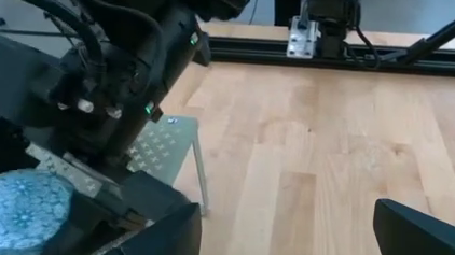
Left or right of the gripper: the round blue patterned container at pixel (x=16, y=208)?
left
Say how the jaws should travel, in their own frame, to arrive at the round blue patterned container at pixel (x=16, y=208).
left 0.158 metres / down 0.052 metres / forward 0.094 metres
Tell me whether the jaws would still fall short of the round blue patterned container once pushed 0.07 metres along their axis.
yes
